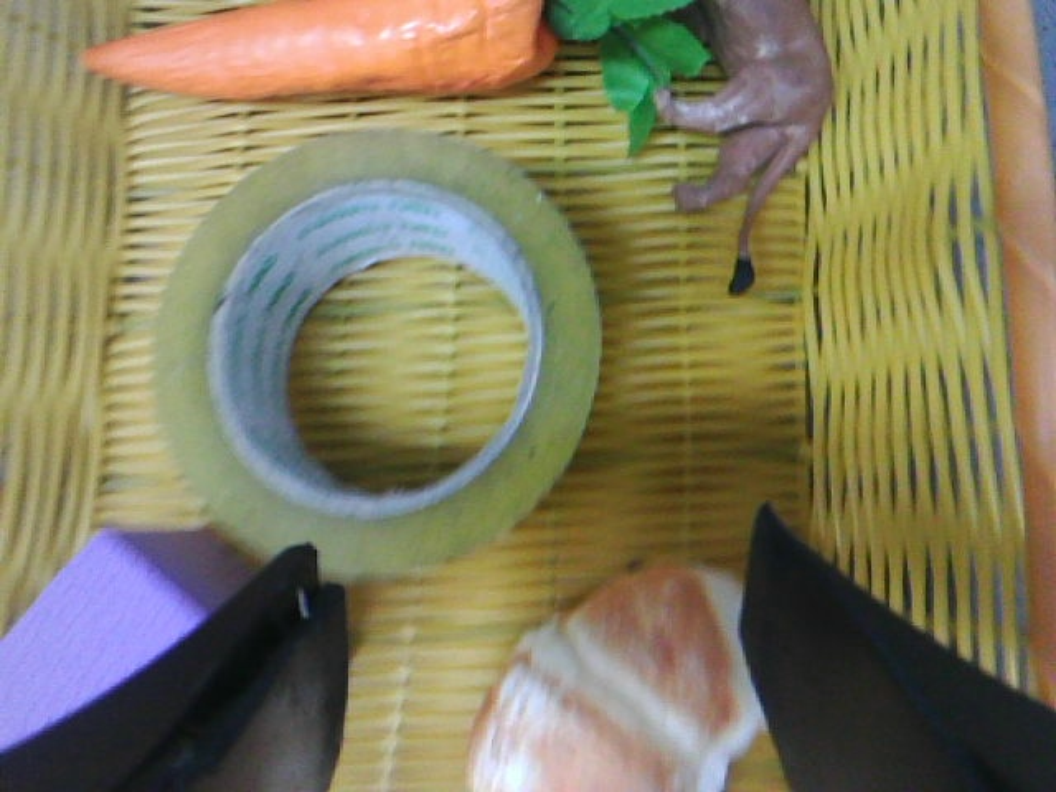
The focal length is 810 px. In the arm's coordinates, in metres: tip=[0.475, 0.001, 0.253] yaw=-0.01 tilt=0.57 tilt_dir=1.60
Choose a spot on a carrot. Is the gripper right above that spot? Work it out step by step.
Carrot: at (322, 48)
Spot straight below the gripper: (551, 576)
Error right in the picture ≈ -0.063 m
Error up in the picture ≈ 0.150 m
Picture right, in the arm's axes = (cos(yaw), sin(yaw)) = (cos(-0.01), sin(-0.01)) = (1.000, -0.010)
Picture up, in the arm's axes = (-sin(yaw), cos(yaw)) = (0.010, 1.000)
Move = error right * picture right + error up * picture up = -0.063 * (1.000, -0.010) + 0.150 * (0.010, 1.000) = (-0.061, 0.151) m
Goal = tip + move = (0.475, 0.001) + (-0.061, 0.151) = (0.414, 0.152) m
Length of the move = sqrt((-0.061)^2 + 0.151^2) = 0.163 m
Lined up (within 0.02 m)? 0.163 >= 0.02, so no
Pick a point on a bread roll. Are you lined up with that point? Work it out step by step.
Bread roll: at (621, 683)
Spot straight below the gripper: (551, 576)
Error right in the picture ≈ 0.015 m
Error up in the picture ≈ -0.023 m
Picture right, in the arm's axes = (cos(yaw), sin(yaw)) = (cos(-0.01), sin(-0.01)) = (1.000, -0.010)
Picture up, in the arm's axes = (-sin(yaw), cos(yaw)) = (0.010, 1.000)
Move = error right * picture right + error up * picture up = 0.015 * (1.000, -0.010) + (-0.023) * (0.010, 1.000) = (0.015, -0.023) m
Goal = tip + move = (0.475, 0.001) + (0.015, -0.023) = (0.490, -0.022) m
Length of the move = sqrt(0.015^2 + (-0.023)^2) = 0.027 m
Lined up (within 0.02 m)? 0.027 >= 0.02, so no
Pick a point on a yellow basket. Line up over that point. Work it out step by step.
Yellow basket: at (891, 329)
Spot straight below the gripper: (551, 576)
Error right in the picture ≈ 0.092 m
Error up in the picture ≈ 0.063 m
Picture right, in the arm's axes = (cos(yaw), sin(yaw)) = (cos(-0.01), sin(-0.01)) = (1.000, -0.010)
Picture up, in the arm's axes = (-sin(yaw), cos(yaw)) = (0.010, 1.000)
Move = error right * picture right + error up * picture up = 0.092 * (1.000, -0.010) + 0.063 * (0.010, 1.000) = (0.093, 0.062) m
Goal = tip + move = (0.475, 0.001) + (0.093, 0.062) = (0.568, 0.063) m
Length of the move = sqrt(0.093^2 + 0.062^2) = 0.112 m
Lined up to begin with (within 0.02 m)? 0.112 >= 0.02, so no
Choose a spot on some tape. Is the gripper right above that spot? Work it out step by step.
Tape: at (375, 345)
Spot straight below the gripper: (551, 576)
Error right in the picture ≈ -0.054 m
Error up in the picture ≈ 0.070 m
Picture right, in the arm's axes = (cos(yaw), sin(yaw)) = (cos(-0.01), sin(-0.01)) = (1.000, -0.010)
Picture up, in the arm's axes = (-sin(yaw), cos(yaw)) = (0.010, 1.000)
Move = error right * picture right + error up * picture up = -0.054 * (1.000, -0.010) + 0.070 * (0.010, 1.000) = (-0.053, 0.071) m
Goal = tip + move = (0.475, 0.001) + (-0.053, 0.071) = (0.422, 0.072) m
Length of the move = sqrt((-0.053)^2 + 0.071^2) = 0.089 m
Lined up (within 0.02 m)? 0.089 >= 0.02, so no
